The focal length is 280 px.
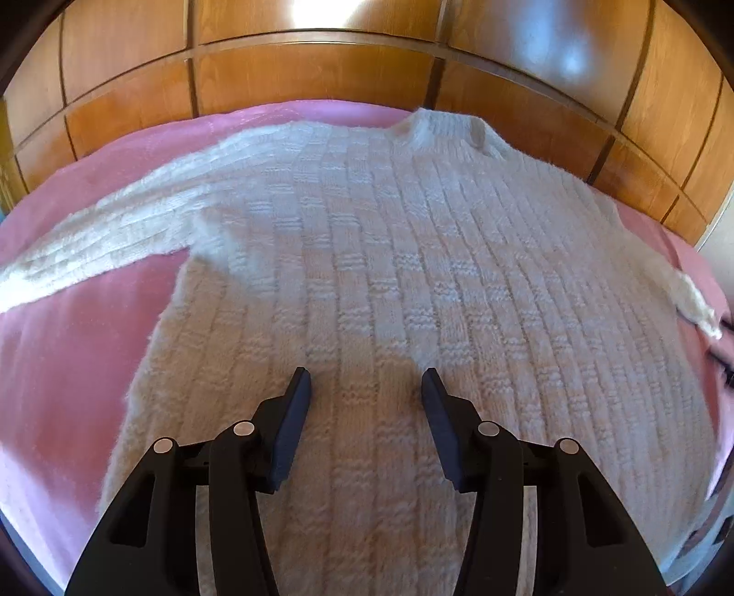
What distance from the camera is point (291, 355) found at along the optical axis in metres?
0.117

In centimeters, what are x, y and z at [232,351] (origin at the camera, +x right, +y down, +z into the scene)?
(-6.0, 2.0, 11.6)

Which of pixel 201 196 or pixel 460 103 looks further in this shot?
pixel 460 103

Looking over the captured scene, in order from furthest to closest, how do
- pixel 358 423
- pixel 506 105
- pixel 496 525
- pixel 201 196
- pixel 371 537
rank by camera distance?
pixel 506 105, pixel 201 196, pixel 358 423, pixel 371 537, pixel 496 525

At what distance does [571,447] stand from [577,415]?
6.0 cm

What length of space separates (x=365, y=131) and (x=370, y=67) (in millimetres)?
177

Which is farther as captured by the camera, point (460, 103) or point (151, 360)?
point (460, 103)

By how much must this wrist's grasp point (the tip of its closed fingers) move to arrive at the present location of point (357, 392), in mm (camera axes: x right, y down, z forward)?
(-3, 0, -20)

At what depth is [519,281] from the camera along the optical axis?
0.154 m

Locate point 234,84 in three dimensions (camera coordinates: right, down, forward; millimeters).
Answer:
(-206, -347, 306)

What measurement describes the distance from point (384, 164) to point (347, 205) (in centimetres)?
7.2

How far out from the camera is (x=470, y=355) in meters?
0.123

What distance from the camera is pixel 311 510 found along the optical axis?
0.081 meters

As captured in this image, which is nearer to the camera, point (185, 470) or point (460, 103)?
point (185, 470)

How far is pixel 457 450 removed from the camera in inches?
2.81

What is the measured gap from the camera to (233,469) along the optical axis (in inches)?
2.29

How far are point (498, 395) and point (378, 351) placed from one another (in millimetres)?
58

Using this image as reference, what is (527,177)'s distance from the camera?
0.798ft

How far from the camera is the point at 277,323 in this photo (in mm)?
125

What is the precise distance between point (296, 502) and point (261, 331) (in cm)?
7.5

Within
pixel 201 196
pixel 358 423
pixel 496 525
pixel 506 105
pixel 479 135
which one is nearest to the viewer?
pixel 496 525

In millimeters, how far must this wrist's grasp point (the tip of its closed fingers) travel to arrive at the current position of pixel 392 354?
21

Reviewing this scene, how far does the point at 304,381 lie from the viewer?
0.103 m

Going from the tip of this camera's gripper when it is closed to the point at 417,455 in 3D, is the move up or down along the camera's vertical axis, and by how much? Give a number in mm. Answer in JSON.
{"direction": "down", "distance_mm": 23}

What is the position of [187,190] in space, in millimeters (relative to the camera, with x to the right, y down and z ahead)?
(-142, -91, 179)

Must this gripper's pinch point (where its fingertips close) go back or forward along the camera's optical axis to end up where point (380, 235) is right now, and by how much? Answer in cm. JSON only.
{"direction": "forward", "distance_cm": 3.5}

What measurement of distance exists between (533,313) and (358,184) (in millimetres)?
147
